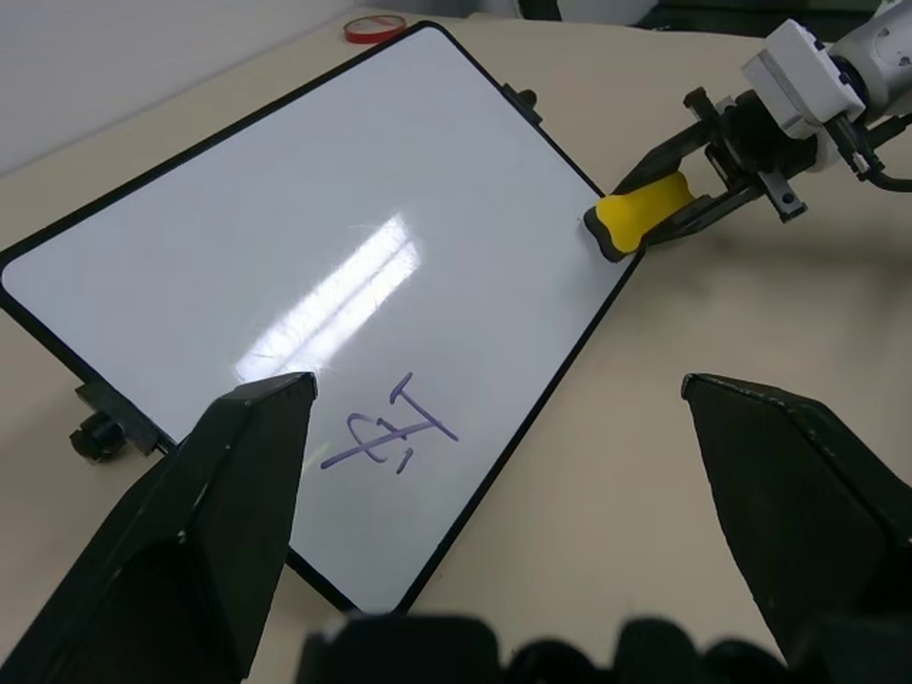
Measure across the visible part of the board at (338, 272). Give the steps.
True span ≈ 20.6 cm
Edges: (198, 146), (520, 435)
Apparent span = √((520 - 198)² + (435 - 146)²) = 433 px
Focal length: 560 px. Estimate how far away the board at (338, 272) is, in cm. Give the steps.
Distance = focal length · true span / apparent span = 560 · 20.6 / 433 = 26.6 cm
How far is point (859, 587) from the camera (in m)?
0.062
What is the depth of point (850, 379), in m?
0.304
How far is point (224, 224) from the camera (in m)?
0.248
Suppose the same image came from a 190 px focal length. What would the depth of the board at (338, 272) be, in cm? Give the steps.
Distance = focal length · true span / apparent span = 190 · 20.6 / 433 = 9.0 cm
